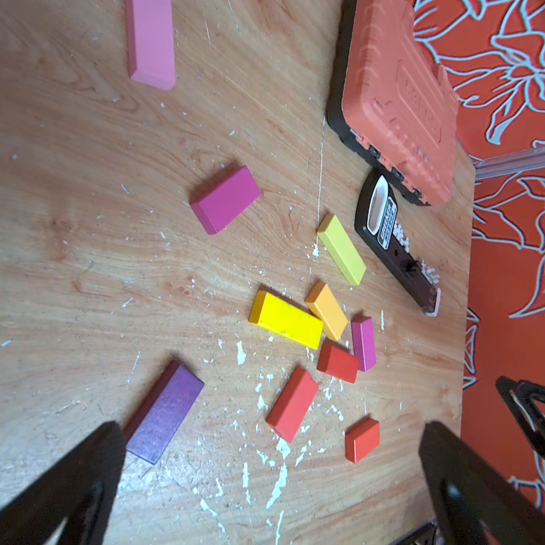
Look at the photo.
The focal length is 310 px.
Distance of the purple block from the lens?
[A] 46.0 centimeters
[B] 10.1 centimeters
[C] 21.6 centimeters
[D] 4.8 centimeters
C
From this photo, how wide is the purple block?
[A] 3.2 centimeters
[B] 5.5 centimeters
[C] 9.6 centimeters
A
